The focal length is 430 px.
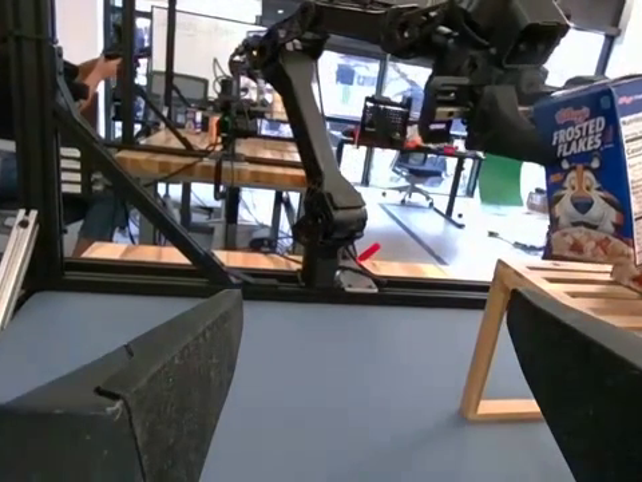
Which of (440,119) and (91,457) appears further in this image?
(440,119)

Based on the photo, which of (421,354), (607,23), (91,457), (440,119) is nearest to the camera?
(91,457)

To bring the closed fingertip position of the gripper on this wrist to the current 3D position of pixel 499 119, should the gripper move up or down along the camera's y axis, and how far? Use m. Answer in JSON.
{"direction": "up", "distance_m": 0.115}

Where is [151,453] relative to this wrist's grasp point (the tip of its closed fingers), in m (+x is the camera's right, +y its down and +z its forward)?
(-0.042, 0.015, -0.041)

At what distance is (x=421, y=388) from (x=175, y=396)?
0.436 m

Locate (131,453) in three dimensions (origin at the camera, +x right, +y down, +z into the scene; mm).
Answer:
(-27, 30, 63)

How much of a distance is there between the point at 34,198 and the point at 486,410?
562 mm

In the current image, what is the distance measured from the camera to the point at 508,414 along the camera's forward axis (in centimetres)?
43.0

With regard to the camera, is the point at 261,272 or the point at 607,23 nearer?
the point at 261,272

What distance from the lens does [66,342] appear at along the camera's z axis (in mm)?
470

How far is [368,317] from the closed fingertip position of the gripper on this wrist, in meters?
0.511

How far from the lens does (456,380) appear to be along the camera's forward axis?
19.15 inches

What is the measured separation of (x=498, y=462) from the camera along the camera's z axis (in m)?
0.378

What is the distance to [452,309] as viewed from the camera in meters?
0.663

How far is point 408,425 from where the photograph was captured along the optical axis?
1.354ft

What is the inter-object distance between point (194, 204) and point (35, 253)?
2.345 m

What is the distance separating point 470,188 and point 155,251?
14.681ft

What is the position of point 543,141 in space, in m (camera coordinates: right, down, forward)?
(0.168, -0.075, 0.316)

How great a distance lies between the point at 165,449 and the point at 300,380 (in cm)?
40.3

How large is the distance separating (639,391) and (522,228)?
444.9cm

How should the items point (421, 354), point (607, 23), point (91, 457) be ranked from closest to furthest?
1. point (91, 457)
2. point (421, 354)
3. point (607, 23)

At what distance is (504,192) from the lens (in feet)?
14.761

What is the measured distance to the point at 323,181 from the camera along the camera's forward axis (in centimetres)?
60.4

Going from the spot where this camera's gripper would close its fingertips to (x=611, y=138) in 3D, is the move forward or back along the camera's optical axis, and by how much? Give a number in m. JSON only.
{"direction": "forward", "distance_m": 0.157}

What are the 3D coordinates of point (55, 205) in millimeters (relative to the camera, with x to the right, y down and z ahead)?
(-320, -43, 538)

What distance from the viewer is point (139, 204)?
555 mm

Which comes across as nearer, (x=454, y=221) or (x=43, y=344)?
(x=43, y=344)
